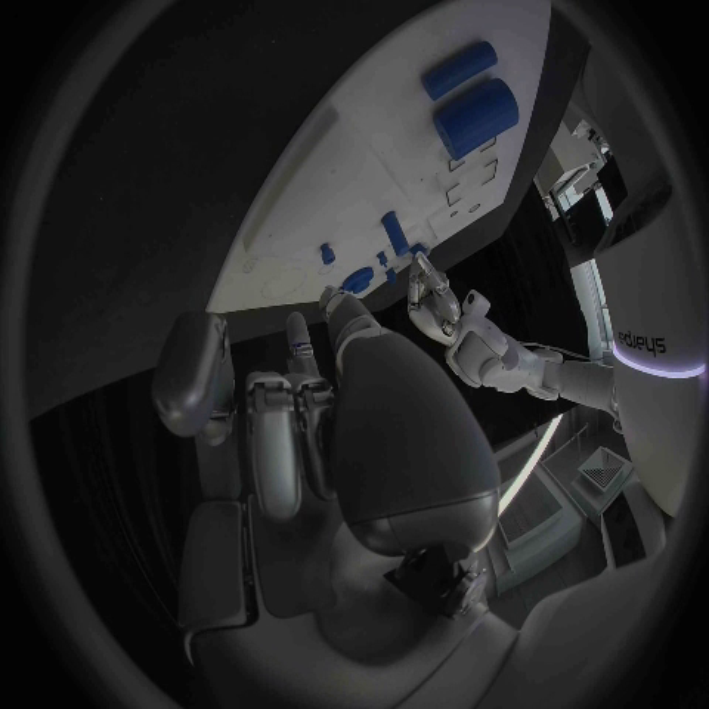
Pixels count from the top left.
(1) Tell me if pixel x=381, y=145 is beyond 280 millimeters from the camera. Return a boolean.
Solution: false
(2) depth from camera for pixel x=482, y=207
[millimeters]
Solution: 268 millimeters
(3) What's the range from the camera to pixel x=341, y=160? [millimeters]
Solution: 104 millimeters
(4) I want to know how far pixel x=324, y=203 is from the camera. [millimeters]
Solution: 133 millimeters
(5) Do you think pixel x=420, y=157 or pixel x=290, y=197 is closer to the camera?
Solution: pixel x=290, y=197
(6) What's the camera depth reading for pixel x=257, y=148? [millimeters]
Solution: 89 millimeters
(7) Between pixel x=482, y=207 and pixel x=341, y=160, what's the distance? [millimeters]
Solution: 310 millimeters
